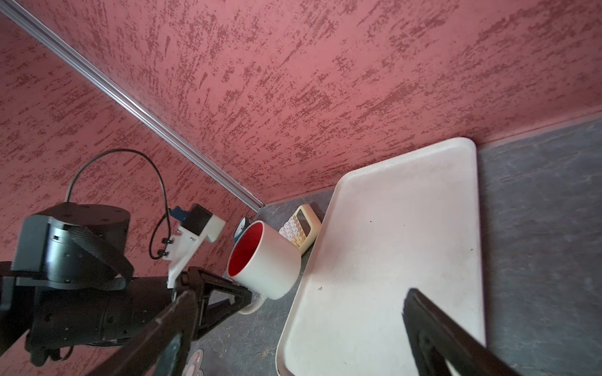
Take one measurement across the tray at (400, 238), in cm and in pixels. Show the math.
Physical size ≈ 26.8 cm
Edge pixels: (308, 263), (480, 254)
Size in pixels = √((480 - 308)² + (263 - 254)²) = 172 px
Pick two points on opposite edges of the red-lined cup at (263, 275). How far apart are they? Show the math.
Physical size ≈ 10.4 cm
Edge pixels: (232, 251), (285, 293)
Size in pixels = √((285 - 232)² + (293 - 251)²) = 68 px
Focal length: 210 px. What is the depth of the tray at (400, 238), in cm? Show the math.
Depth = focal length · physical size / size in pixels = 210 · 26.8 / 172 = 32.7 cm
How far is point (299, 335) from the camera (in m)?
0.34
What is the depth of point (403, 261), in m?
0.29
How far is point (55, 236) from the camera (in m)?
0.19
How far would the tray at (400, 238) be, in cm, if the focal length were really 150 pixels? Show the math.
Depth = focal length · physical size / size in pixels = 150 · 26.8 / 172 = 23.4 cm
